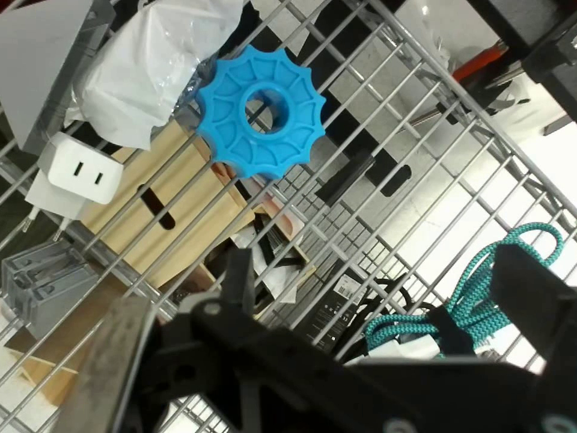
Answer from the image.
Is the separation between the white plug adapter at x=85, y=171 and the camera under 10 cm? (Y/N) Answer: N
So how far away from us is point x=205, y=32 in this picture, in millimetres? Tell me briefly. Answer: Point x=205, y=32 appears at a camera distance of 251 mm.
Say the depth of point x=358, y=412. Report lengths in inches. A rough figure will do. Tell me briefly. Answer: Relative to the camera, point x=358, y=412 sits at a depth of 3 in.
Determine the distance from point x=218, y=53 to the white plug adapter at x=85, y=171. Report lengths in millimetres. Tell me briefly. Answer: Going straight from point x=218, y=53 to the white plug adapter at x=85, y=171 covers 109 mm.
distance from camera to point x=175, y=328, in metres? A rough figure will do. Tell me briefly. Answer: Along the camera's viewing axis, point x=175, y=328 is 0.12 m out.
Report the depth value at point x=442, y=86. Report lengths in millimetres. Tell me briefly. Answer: From where the picture was taken, point x=442, y=86 is about 343 mm away.
